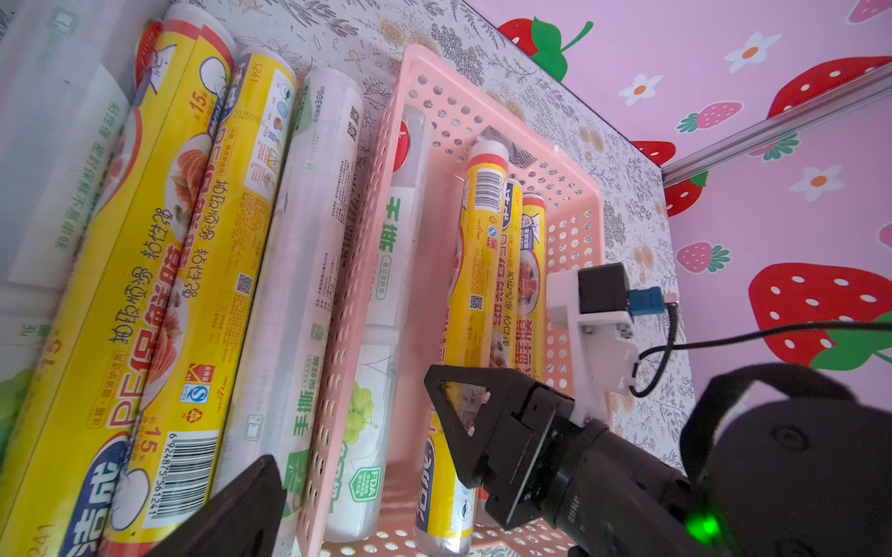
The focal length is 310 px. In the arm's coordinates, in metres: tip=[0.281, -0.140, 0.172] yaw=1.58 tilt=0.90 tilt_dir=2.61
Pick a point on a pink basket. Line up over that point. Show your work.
Pink basket: pixel (460, 109)
Where the gripper would land: (331, 423)
Gap right in the picture: about 0.083 m
Gap up in the picture: about 0.237 m
Picture right, in the arm's axes = (cos(yaw), sin(yaw)) = (cos(1.58), sin(1.58)) = (-0.009, 1.000)
Picture up, in the arm's axes = (-sin(yaw), cos(yaw)) = (-1.000, -0.009)
Move = gap right * picture right + gap up * picture up = 0.083 * (-0.009, 1.000) + 0.237 * (-1.000, -0.009) = (-0.238, 0.081) m
New position = tip + move = (0.281, -0.140) + (-0.238, 0.081) = (0.043, -0.059) m
Distance to move = sqrt((-0.238)^2 + 0.081^2) = 0.251 m
Lined up before moving (within 0.02 m)? 0.251 >= 0.02, so no
